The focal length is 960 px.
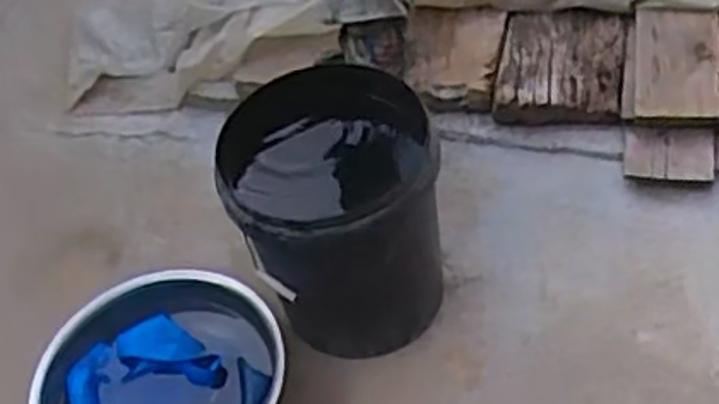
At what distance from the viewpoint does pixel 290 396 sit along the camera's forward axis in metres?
1.37

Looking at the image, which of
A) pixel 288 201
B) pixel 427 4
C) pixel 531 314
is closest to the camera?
pixel 288 201

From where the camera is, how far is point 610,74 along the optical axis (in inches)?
64.76

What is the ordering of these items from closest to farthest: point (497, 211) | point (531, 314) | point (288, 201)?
point (288, 201) < point (531, 314) < point (497, 211)

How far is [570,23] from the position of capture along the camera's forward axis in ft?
5.66

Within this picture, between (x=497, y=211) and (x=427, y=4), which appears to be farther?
(x=427, y=4)

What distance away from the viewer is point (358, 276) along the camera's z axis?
1.32m

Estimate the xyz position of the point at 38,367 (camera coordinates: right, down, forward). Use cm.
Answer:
(-44.2, 22.7, 131.4)

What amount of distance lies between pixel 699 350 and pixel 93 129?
1115 mm

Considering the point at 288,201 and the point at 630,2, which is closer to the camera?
the point at 288,201

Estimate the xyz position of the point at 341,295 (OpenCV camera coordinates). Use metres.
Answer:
(-0.025, 0.130, 1.342)

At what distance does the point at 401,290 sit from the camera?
54.23 inches

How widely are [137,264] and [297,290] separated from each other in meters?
0.36

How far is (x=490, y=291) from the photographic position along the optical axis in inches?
58.55

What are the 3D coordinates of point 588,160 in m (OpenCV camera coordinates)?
(0.378, -0.069, 1.600)

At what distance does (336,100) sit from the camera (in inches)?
52.69

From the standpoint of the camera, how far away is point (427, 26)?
1.76 metres

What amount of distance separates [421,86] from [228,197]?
0.54m

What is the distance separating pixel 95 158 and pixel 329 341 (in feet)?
2.00

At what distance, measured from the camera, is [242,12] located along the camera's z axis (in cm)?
182.6

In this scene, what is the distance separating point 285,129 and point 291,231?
0.18 m

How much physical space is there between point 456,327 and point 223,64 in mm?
663

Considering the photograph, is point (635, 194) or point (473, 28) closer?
point (635, 194)
